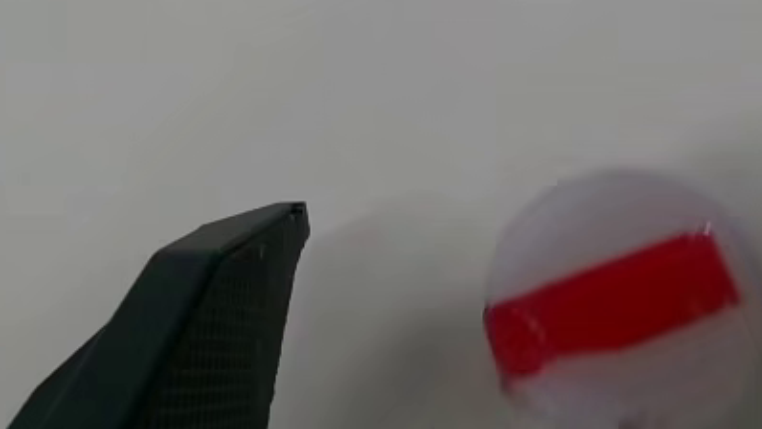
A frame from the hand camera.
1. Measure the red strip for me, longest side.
30 mm.
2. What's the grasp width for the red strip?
10 mm.
